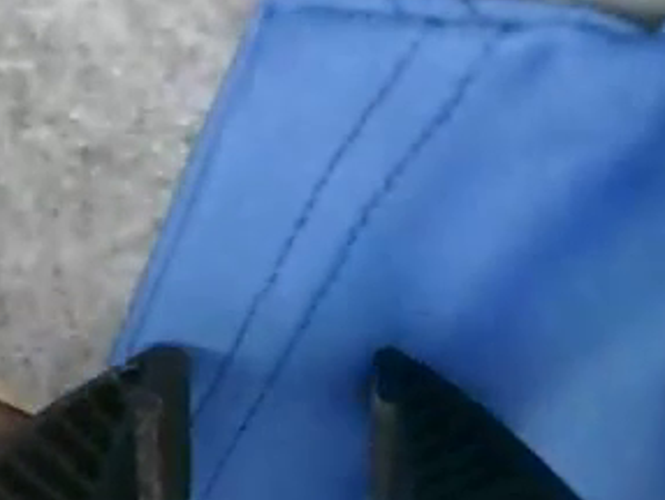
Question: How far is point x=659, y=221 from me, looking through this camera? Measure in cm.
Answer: 11.4

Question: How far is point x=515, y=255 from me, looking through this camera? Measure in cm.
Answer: 12.1

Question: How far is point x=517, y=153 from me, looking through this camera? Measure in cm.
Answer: 11.2

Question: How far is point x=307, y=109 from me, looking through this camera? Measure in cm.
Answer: 11.1

